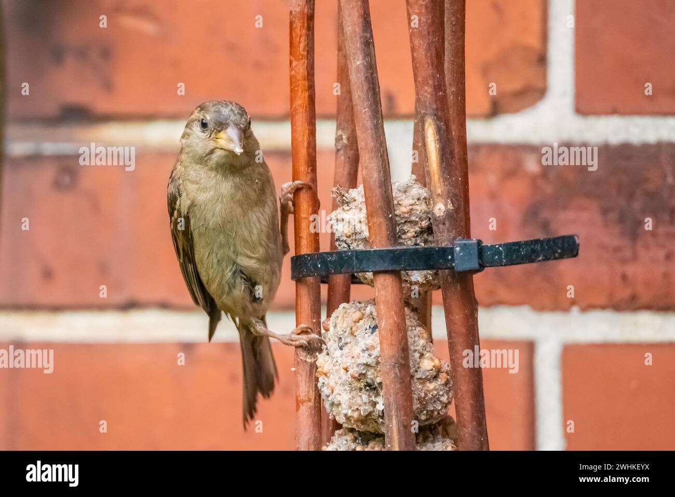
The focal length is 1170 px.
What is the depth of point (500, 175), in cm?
53.0
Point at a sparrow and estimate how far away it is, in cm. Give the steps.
Pixel: (232, 235)
Opposite edges: (208, 103), (251, 418)
Size in pixels = √((251 - 208)² + (418 - 103)²) = 318 px
Physical size ≈ 14.2 cm
Depth = focal length · physical size / size in pixels = 1170 · 14.2 / 318 = 52.2 cm
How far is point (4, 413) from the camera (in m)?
0.56
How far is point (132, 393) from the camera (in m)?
0.56
